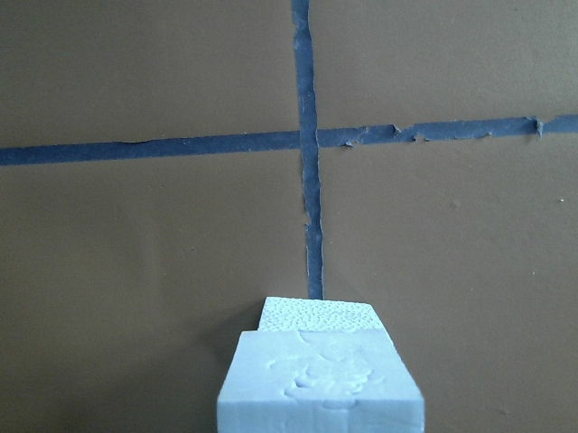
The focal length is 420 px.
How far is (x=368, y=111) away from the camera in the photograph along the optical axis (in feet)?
0.75

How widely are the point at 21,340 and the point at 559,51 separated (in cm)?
34.3

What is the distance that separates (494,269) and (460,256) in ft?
0.07

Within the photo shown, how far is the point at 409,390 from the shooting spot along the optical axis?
0.413 feet

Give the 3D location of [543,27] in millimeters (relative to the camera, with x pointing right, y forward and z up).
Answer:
(137, 225, 103)

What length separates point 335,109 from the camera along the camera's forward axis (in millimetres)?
229

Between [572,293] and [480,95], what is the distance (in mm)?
125

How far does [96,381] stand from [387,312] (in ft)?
0.57

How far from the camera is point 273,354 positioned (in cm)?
14.7

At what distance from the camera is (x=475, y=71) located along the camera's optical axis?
227 mm

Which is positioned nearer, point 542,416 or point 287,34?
point 287,34

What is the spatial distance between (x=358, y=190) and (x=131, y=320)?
5.86 inches

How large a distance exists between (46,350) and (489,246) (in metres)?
0.26

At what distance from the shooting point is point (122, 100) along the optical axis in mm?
228

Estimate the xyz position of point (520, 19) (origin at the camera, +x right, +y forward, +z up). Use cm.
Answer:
(12.4, 22.4, 10.7)

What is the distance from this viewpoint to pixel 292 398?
0.12m

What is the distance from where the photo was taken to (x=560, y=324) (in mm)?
241

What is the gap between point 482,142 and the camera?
23.1cm

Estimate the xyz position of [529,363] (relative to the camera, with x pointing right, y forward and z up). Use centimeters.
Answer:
(14.0, 24.3, -8.5)
